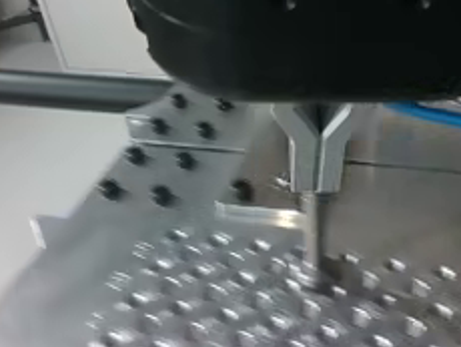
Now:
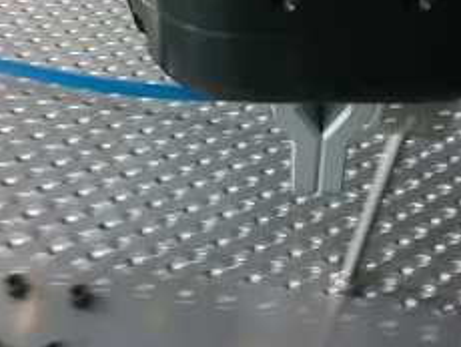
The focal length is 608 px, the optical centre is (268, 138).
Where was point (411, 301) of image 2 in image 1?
out of view
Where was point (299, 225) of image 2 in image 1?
out of view
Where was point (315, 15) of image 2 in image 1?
on the gripper
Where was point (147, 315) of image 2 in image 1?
out of view
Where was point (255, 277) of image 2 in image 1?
out of view
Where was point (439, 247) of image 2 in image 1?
out of view
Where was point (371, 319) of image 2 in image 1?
out of view
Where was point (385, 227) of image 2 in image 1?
out of view
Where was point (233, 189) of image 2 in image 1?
out of view
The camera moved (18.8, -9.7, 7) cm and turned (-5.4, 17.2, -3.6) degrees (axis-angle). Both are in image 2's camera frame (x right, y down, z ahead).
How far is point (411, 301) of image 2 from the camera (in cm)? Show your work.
In image 1: out of view, so can't triangulate
Depth ≈ 31.1 cm
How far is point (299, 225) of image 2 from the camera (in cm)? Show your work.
In image 1: out of view, so can't triangulate
Depth ≈ 34.0 cm
